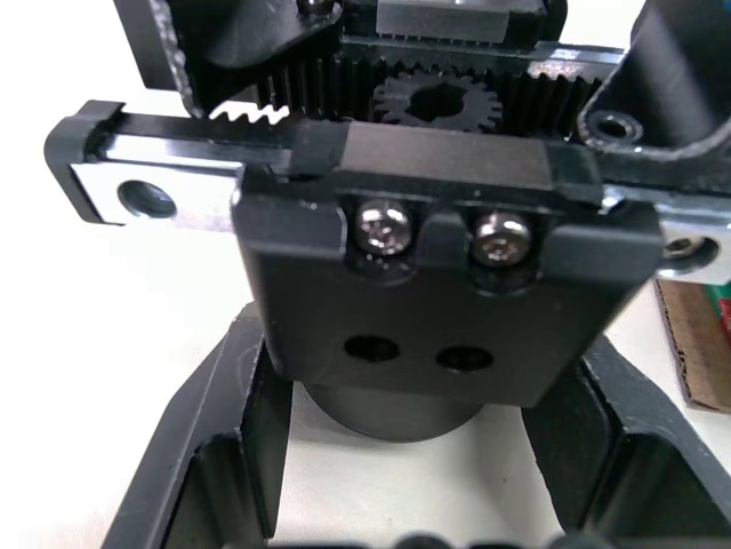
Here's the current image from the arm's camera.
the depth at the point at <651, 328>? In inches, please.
Its depth is about 4.3 in.
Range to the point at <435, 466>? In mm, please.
The depth is 87 mm.
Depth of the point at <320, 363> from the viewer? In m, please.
Estimated at 0.057 m.
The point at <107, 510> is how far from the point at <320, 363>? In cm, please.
It's about 5.7 cm.
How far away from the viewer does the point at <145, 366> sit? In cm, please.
I'd estimate 9.5 cm.
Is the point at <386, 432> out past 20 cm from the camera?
no
